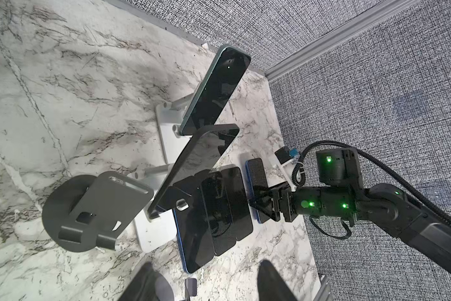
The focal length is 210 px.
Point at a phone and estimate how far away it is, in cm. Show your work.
Location: (232, 62)
Endpoints: (190, 135), (238, 49)
Size in pixels = √((238 - 190)² + (135 - 49)²) = 98 px
Physical size ≈ 14.4 cm
Depth = focal length · physical size / size in pixels = 210 · 14.4 / 98 = 30.9 cm
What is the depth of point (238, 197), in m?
0.489
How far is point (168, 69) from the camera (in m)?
0.442
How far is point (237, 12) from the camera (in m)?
0.541
